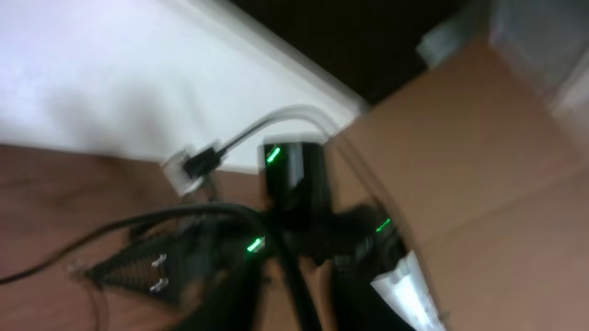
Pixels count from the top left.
In terms of distance to the camera, which is greater: the white wall at (110, 83) or the cardboard box at (479, 157)? Tell me briefly. Answer: That's the cardboard box.
Depth of point (511, 164) from the viewer? Tell me briefly. Answer: 28.2 inches, roughly.
How far into the scene is point (71, 148), counting from the camera? Tell me briefly. Answer: That's 21.6 inches.
Need depth of point (505, 214) from the camera. Tell me briefly. Answer: The camera is 28.2 inches from point (505, 214).
